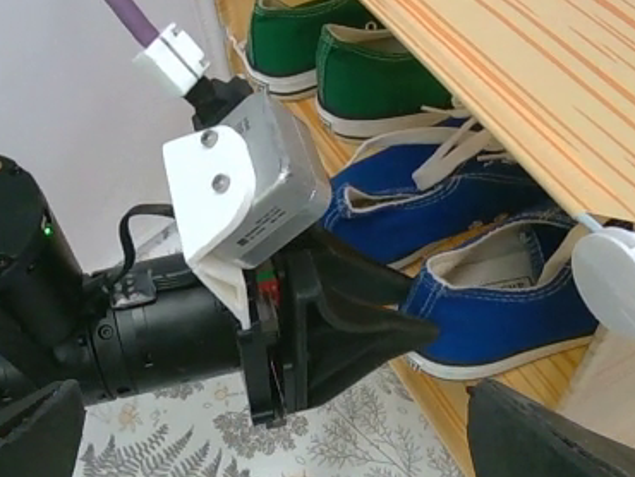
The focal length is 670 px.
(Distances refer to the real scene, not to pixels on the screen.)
how far between the spot at (505, 242) and the spot at (445, 153)
Answer in a sentence. -> The 3D distance between the spot at (505, 242) and the spot at (445, 153) comes to 2.8 in.
How far is it from the spot at (179, 124) over to the spot at (217, 64)? Answer in a sentence. -> The spot at (179, 124) and the spot at (217, 64) are 2.3 in apart.
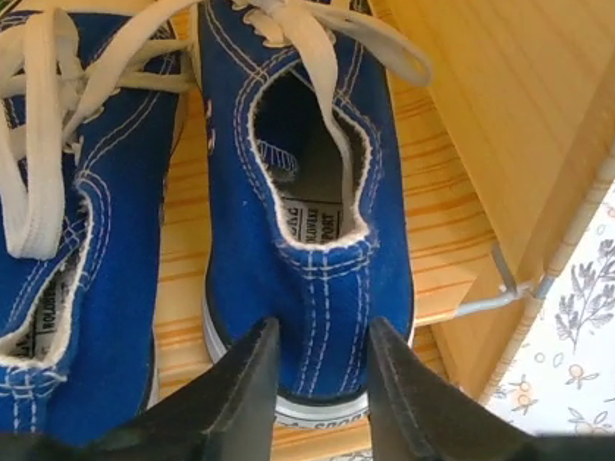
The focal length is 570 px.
how far between the spot at (278, 392) and the spot at (317, 84)
Answer in a sentence. -> The 3D distance between the spot at (278, 392) and the spot at (317, 84) comes to 3.4 in.
How far is it from the spot at (285, 25) over to the spot at (394, 341)? Answer in a sentence. -> The spot at (285, 25) and the spot at (394, 341) are 4.1 in apart.
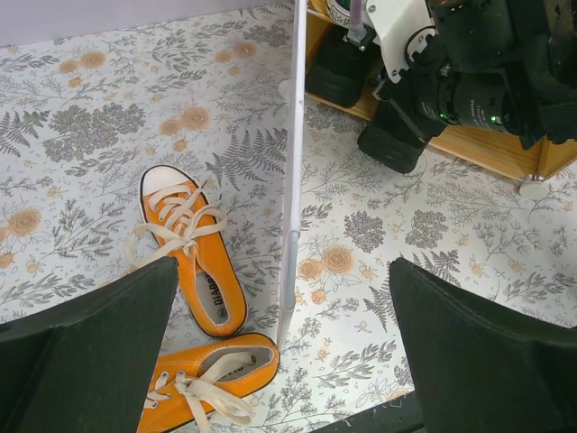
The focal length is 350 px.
how far between the spot at (365, 58) and the spot at (85, 233)
Answer in a sentence. -> The 3D distance between the spot at (365, 58) and the spot at (85, 233) comes to 17.9 in.
How far is it from the spot at (76, 188) over to the spot at (533, 86)? Answer in a sentence. -> The spot at (76, 188) and the spot at (533, 86) are 21.2 in apart.
